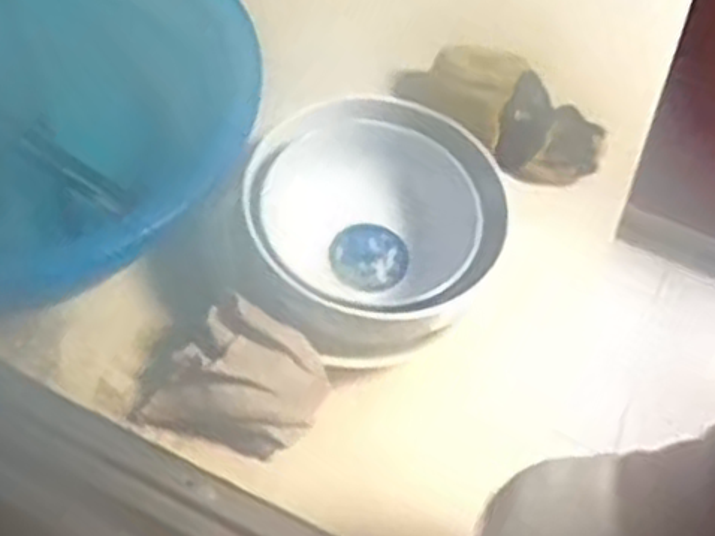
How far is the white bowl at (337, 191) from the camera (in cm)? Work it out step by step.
Edges: (445, 116), (286, 324)
True size ≈ 15.3 cm
Apparent size = √((445 - 286)² + (324 - 116)²) = 262 px
Focal length ≈ 970 px
Distance = focal length · true size / apparent size = 970 · 15.3 / 262 = 56.6 cm
